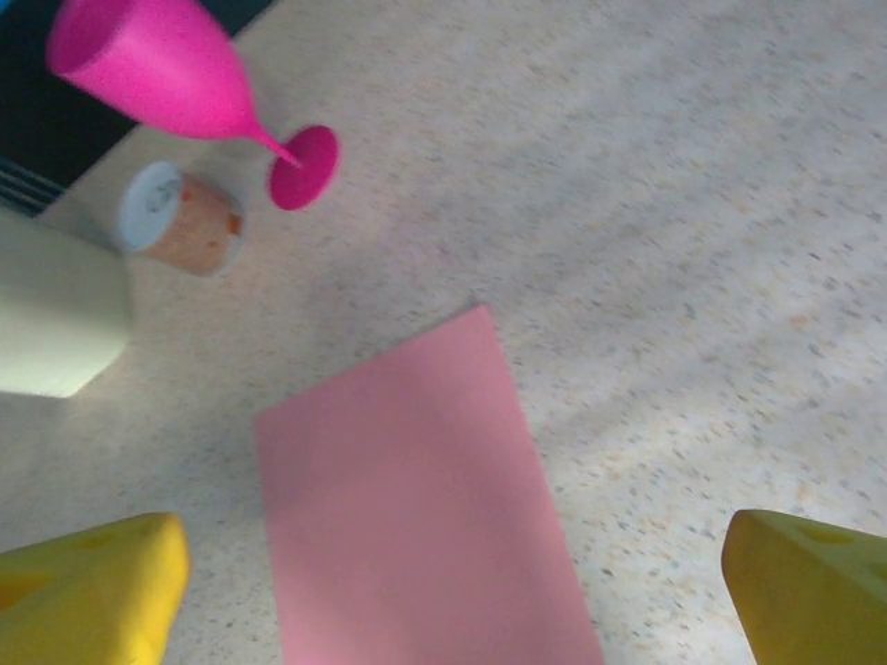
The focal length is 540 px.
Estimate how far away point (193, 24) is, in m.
0.30
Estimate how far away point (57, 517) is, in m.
0.48
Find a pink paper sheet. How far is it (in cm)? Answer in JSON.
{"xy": [417, 546], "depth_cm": 30.6}
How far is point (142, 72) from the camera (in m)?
0.29
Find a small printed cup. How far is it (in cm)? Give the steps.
Position in the image: (176, 220)
Opposite edges: (122, 199), (240, 238)
Size in the image = sqrt((240 - 122)^2 + (238 - 199)^2) = 124 px
Actual size: about 9.8 cm
Distance = focal length * actual size / size in the image = 540 * 9.8 / 124 = 42.7 cm
